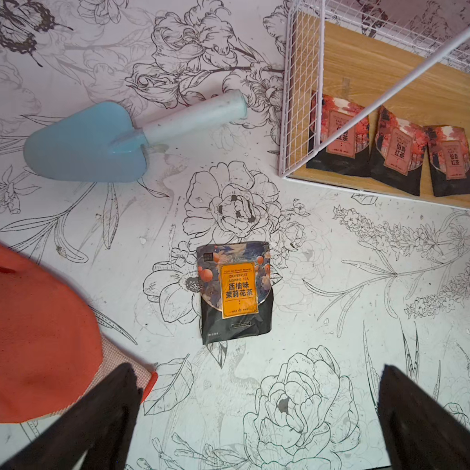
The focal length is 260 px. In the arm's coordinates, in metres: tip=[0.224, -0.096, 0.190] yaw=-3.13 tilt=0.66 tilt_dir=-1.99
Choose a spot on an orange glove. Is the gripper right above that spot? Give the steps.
Orange glove: pixel (25, 328)
Spot straight below the gripper: (205, 308)
Error right in the image ~ -0.144 m
Error up in the image ~ -0.009 m
Image right, in the arm's axes = (cos(yaw), sin(yaw)) = (cos(-3.13), sin(-3.13)) = (-1.000, -0.012)
Image up, in the arm's axes = (-sin(yaw), cos(yaw)) = (0.012, -1.000)
Move = error right * image right + error up * image up = -0.144 * (-1.000, -0.012) + (-0.009) * (0.012, -1.000) = (0.144, 0.011) m
New position = tip + move = (0.224, -0.096) + (0.144, 0.011) = (0.368, -0.085) m
Distance to move = sqrt(0.144**2 + 0.011**2) = 0.144 m
Lined up (within 0.02 m)? 0.144 >= 0.02, so no
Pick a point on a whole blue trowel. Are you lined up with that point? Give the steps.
Whole blue trowel: pixel (93, 145)
Spot straight below the gripper: (205, 308)
Error right in the image ~ -0.104 m
Error up in the image ~ 0.141 m
Image right, in the arm's axes = (cos(yaw), sin(yaw)) = (cos(-3.13), sin(-3.13)) = (-1.000, -0.012)
Image up, in the arm's axes = (-sin(yaw), cos(yaw)) = (0.012, -1.000)
Move = error right * image right + error up * image up = -0.104 * (-1.000, -0.012) + 0.141 * (0.012, -1.000) = (0.106, -0.140) m
New position = tip + move = (0.224, -0.096) + (0.106, -0.140) = (0.330, -0.236) m
Distance to move = sqrt(0.106**2 + (-0.140)**2) = 0.176 m
Lined up (within 0.02 m)? 0.176 >= 0.02, so no
